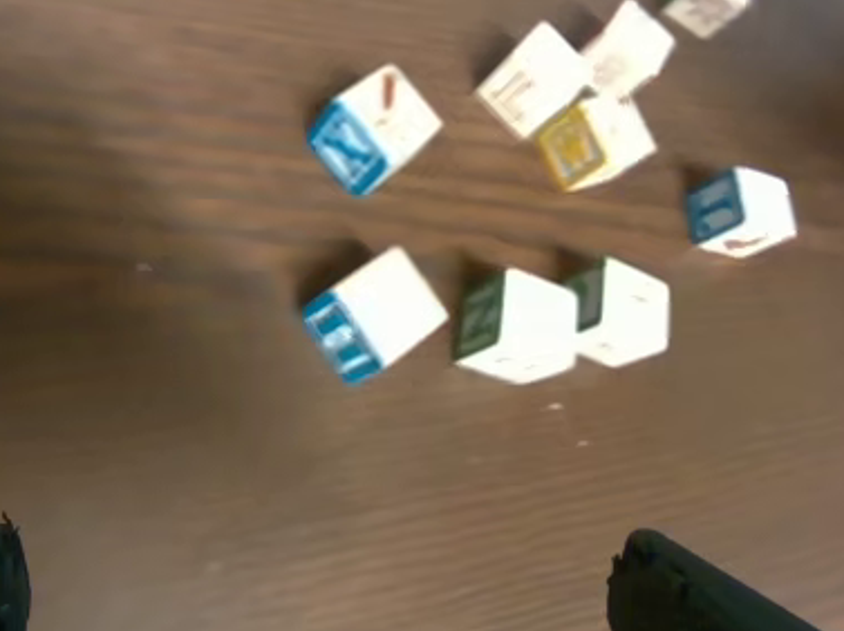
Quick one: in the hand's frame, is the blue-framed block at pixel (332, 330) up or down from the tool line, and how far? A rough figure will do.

4 cm down

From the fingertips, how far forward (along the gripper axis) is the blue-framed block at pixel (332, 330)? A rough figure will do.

14 cm

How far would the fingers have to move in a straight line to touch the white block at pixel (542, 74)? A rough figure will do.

26 cm

